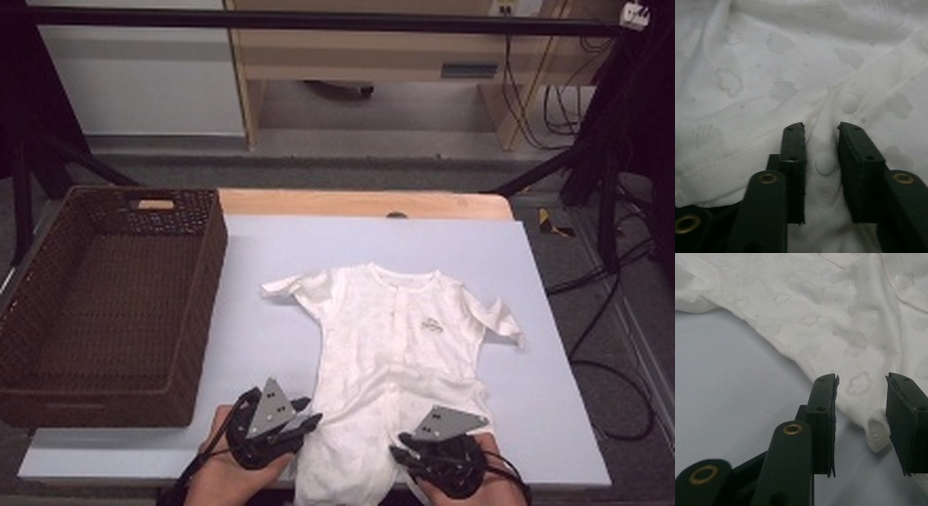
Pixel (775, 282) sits 0.211 m from the camera.
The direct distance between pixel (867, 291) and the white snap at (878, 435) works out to 0.128 m.
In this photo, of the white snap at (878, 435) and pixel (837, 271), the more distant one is pixel (837, 271).
